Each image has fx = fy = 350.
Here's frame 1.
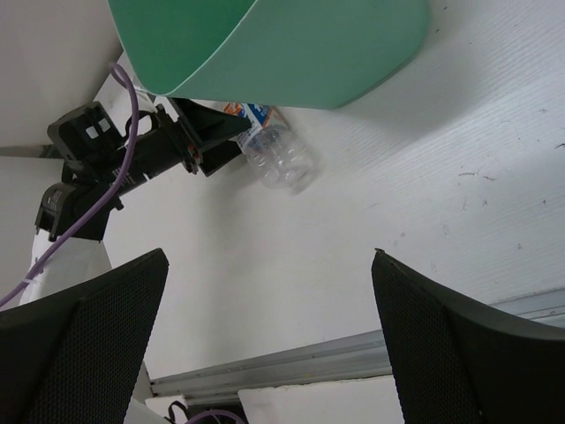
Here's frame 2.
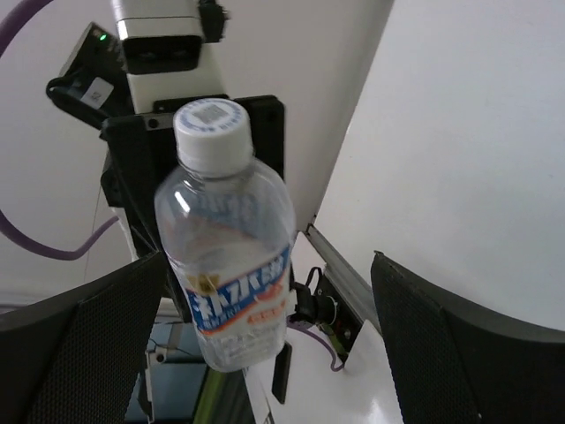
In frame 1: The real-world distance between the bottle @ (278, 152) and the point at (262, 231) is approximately 5.3 inches.
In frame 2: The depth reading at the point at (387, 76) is 30.7 inches.
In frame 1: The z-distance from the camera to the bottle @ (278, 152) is 21.0 inches.
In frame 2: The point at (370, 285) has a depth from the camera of 28.0 inches.
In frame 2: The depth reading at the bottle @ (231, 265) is 6.7 inches.
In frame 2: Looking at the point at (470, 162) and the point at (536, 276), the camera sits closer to the point at (536, 276).
